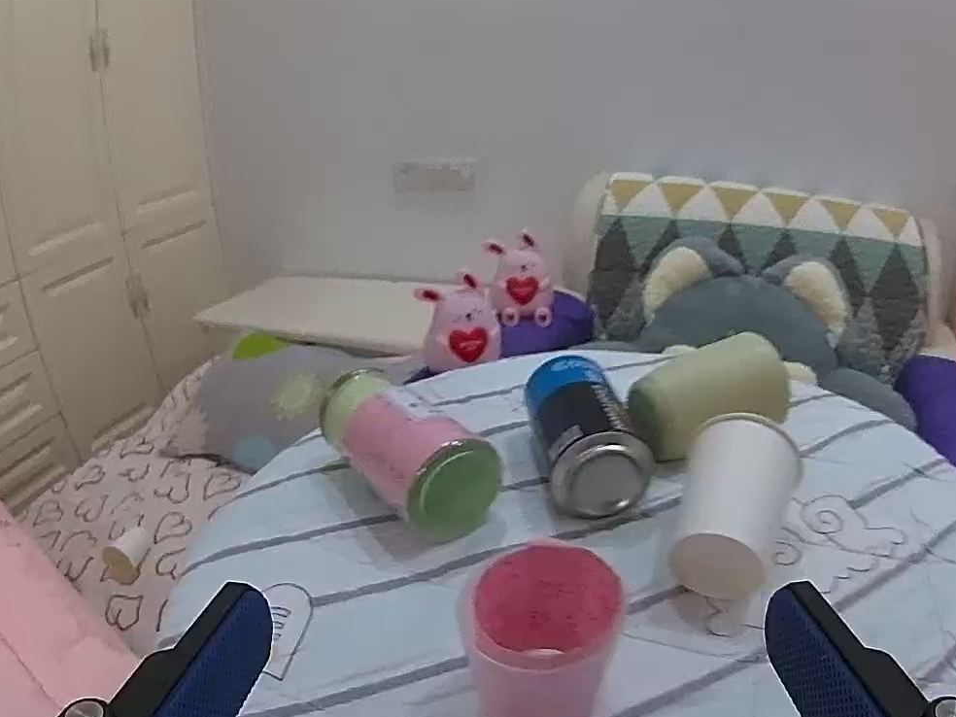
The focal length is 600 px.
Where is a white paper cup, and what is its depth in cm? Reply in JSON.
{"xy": [746, 465], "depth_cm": 31.2}
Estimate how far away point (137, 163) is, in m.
1.56
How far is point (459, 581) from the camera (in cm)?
32.9
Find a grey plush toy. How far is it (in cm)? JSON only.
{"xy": [698, 299], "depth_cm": 99.0}
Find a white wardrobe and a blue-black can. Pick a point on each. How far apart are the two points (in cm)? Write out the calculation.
White wardrobe: pixel (71, 207), depth ≈ 138.2 cm
Blue-black can: pixel (595, 457), depth ≈ 35.1 cm
Offset in the image plane ≈ 154.6 cm
Depth offset = 138.2 - 35.1 = 103.1 cm
Total distance = √(offset in the image plane² + depth offset²) = √(154.6² + 103.1²) = 185.8 cm
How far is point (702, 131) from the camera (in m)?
1.15
